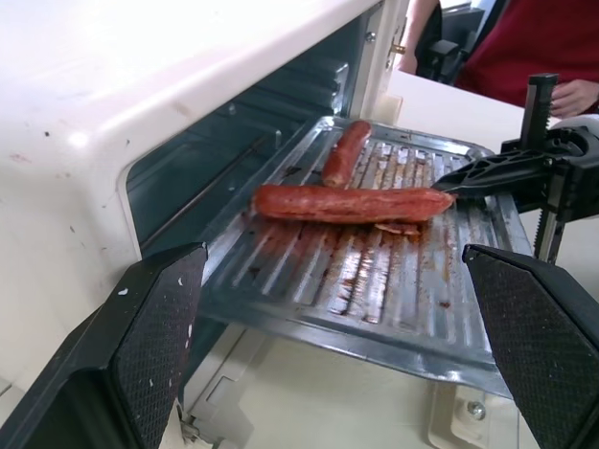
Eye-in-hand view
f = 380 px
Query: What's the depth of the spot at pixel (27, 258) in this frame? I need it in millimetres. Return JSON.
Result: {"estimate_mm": 89}
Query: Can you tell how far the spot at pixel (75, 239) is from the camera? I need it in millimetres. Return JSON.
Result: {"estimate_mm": 83}
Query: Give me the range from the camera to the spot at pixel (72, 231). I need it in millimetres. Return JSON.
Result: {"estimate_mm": 81}
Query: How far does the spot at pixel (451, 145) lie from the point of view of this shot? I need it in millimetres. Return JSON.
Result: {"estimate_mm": 287}
